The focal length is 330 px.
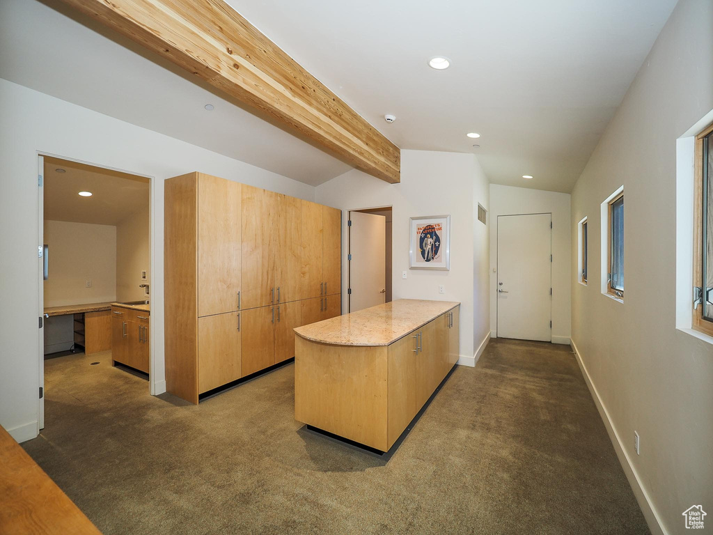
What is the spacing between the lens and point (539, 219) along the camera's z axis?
17.8 feet

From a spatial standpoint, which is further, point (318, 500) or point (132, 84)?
point (132, 84)

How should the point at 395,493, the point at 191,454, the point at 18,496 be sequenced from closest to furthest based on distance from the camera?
the point at 18,496
the point at 395,493
the point at 191,454

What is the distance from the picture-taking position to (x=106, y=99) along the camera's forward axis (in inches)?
104

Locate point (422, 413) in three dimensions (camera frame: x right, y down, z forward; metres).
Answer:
(0.58, 1.30, 2.92)

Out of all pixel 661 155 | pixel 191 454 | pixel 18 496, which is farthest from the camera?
pixel 191 454

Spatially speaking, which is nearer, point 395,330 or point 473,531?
point 473,531

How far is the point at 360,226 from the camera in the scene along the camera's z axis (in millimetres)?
5359

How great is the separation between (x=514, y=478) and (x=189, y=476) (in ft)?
6.65

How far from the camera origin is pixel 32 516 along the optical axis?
91 centimetres

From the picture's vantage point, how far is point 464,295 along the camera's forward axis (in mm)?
4215

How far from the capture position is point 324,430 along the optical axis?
99.1 inches

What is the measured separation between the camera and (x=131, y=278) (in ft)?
17.0

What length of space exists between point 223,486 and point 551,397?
9.85ft

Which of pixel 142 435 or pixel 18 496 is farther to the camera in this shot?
pixel 142 435

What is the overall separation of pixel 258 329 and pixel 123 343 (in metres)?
1.79

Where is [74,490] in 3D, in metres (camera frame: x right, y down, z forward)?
(-1.65, 1.31, 1.93)

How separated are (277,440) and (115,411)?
1.62 m

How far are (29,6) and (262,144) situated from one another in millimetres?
2126

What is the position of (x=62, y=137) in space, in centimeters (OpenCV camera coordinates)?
(-232, -102, 259)

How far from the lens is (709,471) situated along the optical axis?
3.73 ft

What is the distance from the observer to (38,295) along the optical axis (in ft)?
8.30

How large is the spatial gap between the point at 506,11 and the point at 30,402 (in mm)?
4025
